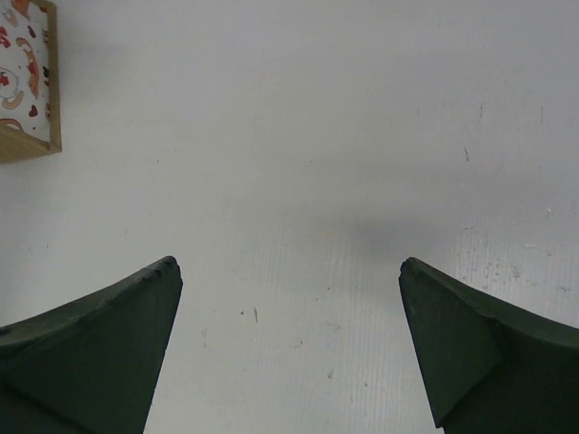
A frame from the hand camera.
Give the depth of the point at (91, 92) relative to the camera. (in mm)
497 millimetres.
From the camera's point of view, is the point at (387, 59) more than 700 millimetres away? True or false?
False.
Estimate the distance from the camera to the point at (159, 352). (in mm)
127 millimetres.
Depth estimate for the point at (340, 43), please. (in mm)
387 millimetres.
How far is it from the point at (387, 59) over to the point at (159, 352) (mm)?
347 millimetres.
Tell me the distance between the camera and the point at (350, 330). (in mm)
364 millimetres.
